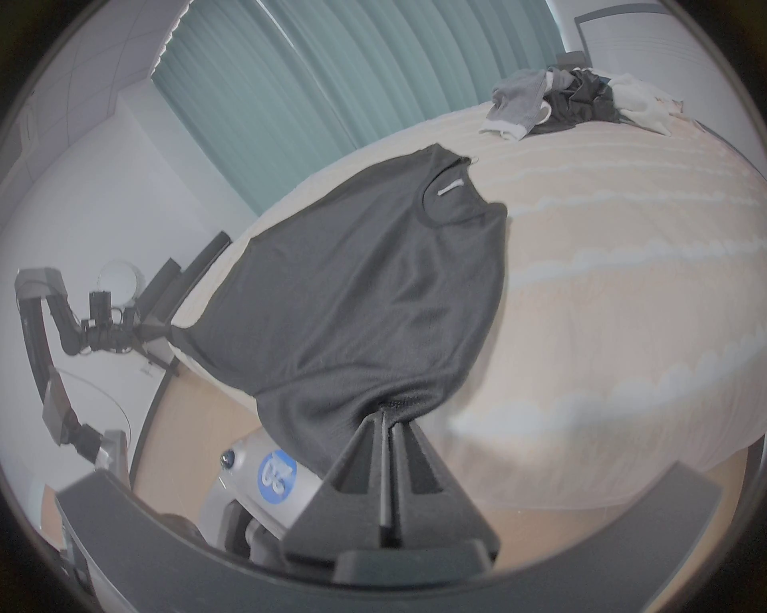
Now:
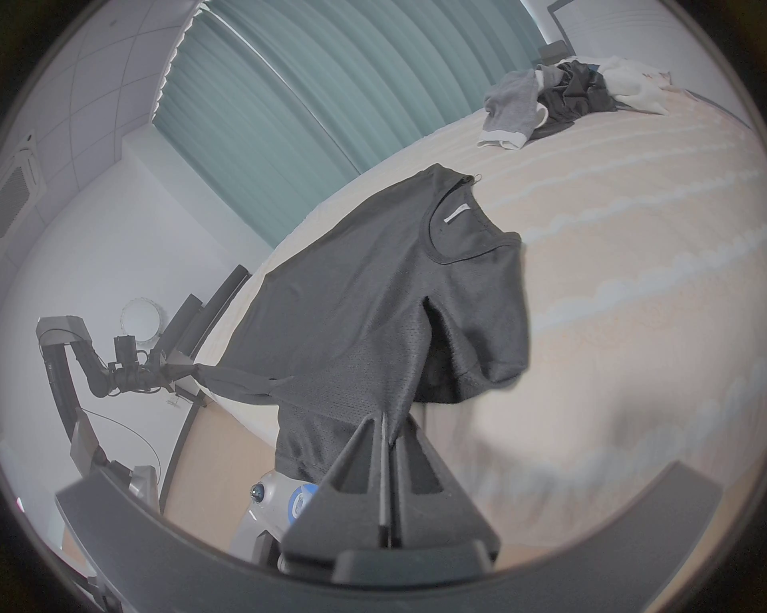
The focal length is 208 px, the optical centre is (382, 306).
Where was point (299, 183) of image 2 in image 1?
[292, 151]
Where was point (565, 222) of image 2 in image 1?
[550, 203]
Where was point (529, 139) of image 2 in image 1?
[528, 133]
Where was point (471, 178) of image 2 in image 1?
[468, 160]
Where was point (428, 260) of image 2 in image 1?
[419, 224]
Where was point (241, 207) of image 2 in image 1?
[230, 171]
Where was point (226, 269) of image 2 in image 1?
[208, 235]
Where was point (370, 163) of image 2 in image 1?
[368, 140]
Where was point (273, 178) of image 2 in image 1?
[267, 143]
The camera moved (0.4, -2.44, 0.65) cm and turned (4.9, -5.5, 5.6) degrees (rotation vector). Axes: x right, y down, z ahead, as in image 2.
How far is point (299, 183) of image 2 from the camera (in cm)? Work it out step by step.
In image 1: (292, 151)
Lens distortion: too large to triangulate
Estimated depth: about 173.2 cm
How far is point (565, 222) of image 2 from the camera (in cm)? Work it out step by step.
In image 1: (550, 203)
Lens distortion: too large to triangulate
Estimated depth: about 11.9 cm
